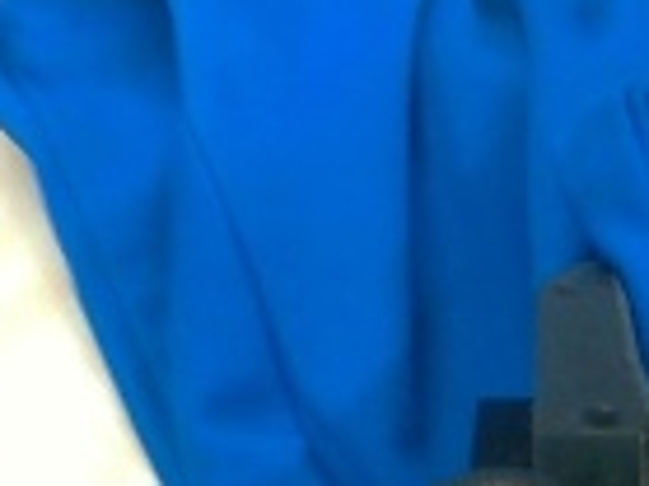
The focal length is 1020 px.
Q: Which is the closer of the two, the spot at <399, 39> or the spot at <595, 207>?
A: the spot at <595, 207>
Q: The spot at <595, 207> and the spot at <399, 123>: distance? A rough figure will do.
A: 52 mm
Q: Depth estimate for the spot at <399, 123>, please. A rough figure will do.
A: 157 mm
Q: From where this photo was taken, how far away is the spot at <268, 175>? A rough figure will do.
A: 148 mm
